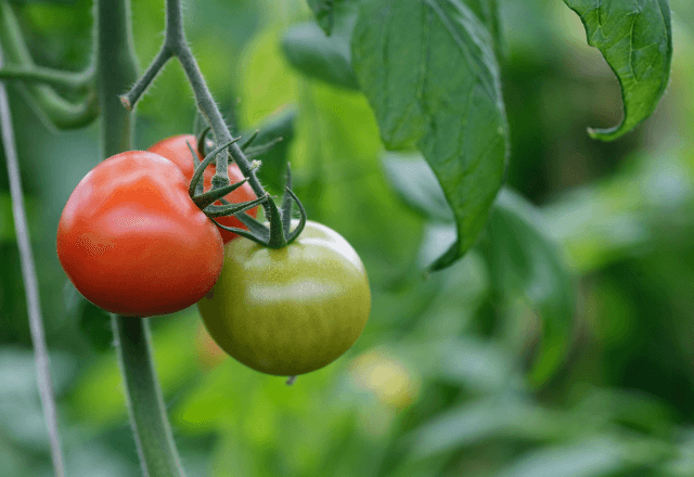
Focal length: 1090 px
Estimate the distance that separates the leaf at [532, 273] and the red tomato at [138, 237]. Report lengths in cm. Approximately 28.9 centimetres.
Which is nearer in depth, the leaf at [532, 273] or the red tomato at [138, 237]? The red tomato.
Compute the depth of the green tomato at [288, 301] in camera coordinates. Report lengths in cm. Approximately 40.8 centimetres.
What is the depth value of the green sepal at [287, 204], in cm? Approximately 41.7 centimetres.
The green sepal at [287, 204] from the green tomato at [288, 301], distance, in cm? Approximately 3.8 centimetres.
